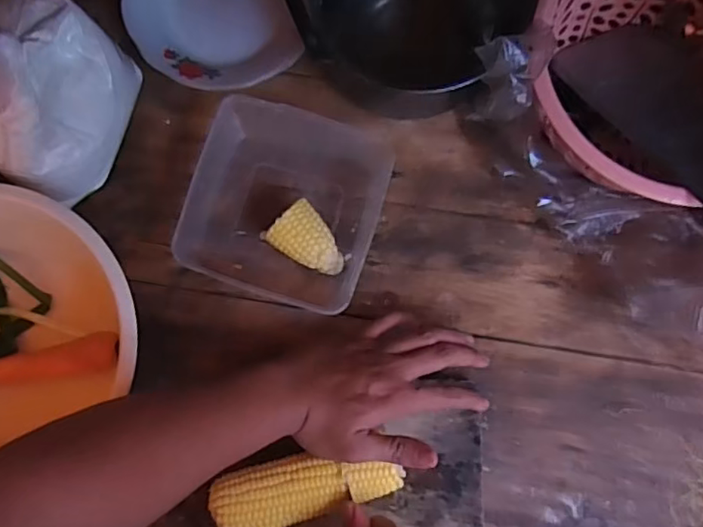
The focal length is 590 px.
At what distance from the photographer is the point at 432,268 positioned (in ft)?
1.770

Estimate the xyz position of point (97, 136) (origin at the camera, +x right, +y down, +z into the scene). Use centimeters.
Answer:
(-21.3, -10.5, 48.5)

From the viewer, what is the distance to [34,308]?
50.1cm

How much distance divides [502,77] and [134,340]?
13.15 inches

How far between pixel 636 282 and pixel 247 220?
0.358 metres

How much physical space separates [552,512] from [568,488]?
29 millimetres

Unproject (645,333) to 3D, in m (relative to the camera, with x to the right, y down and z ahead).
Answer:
(0.259, 0.064, 0.545)

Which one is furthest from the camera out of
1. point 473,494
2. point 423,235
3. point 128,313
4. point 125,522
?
point 423,235

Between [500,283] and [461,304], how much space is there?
0.129 feet

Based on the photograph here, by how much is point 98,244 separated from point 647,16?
526mm

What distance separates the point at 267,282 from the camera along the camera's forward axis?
20.94 inches

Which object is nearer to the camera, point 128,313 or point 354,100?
point 128,313

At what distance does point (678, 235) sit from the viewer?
0.540 m

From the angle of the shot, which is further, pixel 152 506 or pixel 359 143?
pixel 359 143

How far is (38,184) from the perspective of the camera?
0.481 m

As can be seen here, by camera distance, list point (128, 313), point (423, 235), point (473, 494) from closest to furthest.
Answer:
point (128, 313) < point (473, 494) < point (423, 235)

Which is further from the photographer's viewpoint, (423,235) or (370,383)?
(423,235)

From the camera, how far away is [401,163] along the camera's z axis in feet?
1.825

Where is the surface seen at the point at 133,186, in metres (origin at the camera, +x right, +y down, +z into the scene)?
(-0.202, -0.070, 0.535)

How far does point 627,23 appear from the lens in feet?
1.934

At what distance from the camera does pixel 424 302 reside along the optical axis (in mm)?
538

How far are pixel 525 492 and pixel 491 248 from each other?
0.215 m

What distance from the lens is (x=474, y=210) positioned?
55.3 centimetres
